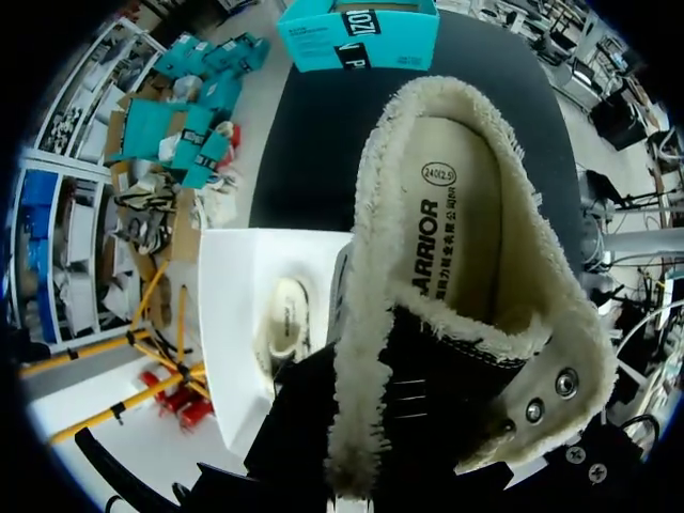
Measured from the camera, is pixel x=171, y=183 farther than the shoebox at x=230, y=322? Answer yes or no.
Yes
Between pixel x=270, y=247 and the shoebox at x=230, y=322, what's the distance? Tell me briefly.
The Euclidean distance from pixel x=270, y=247 to the shoebox at x=230, y=322 measures 147 millimetres.
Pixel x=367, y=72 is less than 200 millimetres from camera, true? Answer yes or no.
No
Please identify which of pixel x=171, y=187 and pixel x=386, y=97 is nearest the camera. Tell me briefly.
Of pixel x=386, y=97 and pixel x=171, y=187, the one nearer the lens is pixel x=386, y=97.
